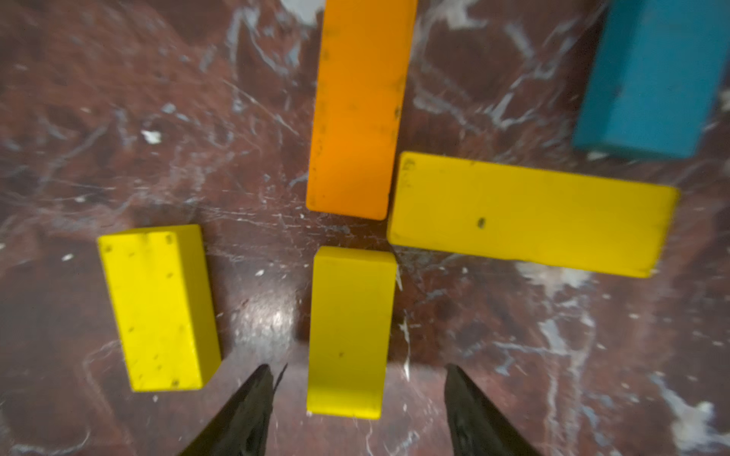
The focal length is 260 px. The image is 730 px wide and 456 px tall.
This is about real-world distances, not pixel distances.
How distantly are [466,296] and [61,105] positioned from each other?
0.178 m

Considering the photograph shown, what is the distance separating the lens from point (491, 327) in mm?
109

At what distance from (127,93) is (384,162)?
10.3 centimetres

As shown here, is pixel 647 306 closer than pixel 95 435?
Yes

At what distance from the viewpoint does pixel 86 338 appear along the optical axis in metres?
0.118

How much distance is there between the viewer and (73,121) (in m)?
0.102

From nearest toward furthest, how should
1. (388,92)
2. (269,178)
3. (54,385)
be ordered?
(388,92), (269,178), (54,385)

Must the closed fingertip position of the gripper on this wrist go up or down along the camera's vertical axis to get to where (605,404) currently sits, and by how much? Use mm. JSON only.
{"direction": "down", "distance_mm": 21}

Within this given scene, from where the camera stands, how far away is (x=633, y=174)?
0.319 ft

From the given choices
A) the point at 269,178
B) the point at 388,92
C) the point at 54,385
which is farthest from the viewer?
the point at 54,385

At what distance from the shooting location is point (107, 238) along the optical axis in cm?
9.4

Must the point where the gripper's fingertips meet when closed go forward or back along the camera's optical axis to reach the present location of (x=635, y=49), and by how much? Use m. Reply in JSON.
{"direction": "back", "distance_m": 0.017}

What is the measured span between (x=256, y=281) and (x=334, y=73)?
0.081 metres

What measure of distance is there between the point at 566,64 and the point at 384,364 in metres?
0.122

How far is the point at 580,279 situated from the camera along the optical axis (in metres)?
0.105

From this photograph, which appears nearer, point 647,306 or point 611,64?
point 611,64

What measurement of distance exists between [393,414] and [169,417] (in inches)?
4.21

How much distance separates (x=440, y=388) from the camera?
0.378 ft

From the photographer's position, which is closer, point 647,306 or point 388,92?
point 388,92

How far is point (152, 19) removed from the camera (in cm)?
9.5

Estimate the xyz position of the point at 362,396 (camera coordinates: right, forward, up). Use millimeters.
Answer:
(3, 100, -61)

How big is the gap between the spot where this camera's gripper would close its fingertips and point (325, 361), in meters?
0.013

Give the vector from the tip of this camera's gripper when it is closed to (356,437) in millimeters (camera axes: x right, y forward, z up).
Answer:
(-1, 26, -41)

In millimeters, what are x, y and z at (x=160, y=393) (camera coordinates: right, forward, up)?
(-92, 121, -73)

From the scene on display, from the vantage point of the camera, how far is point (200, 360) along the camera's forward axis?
4.03 inches

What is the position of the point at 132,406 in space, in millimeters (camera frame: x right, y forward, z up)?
(-107, 123, -79)

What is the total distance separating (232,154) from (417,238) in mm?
78
